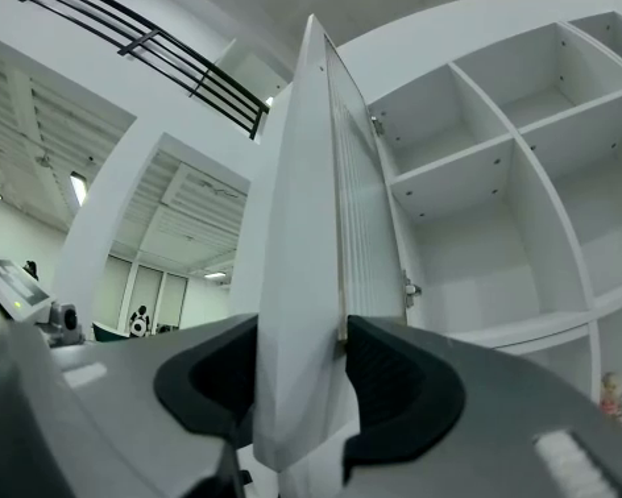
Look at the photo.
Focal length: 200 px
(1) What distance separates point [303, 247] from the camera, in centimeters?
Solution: 10.9cm
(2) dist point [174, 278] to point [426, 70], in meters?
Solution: 6.985m
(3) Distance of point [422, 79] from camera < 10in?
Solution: no
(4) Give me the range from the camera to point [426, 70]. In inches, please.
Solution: 14.6in
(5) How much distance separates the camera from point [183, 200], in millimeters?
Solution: 2097mm
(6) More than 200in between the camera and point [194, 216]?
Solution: no
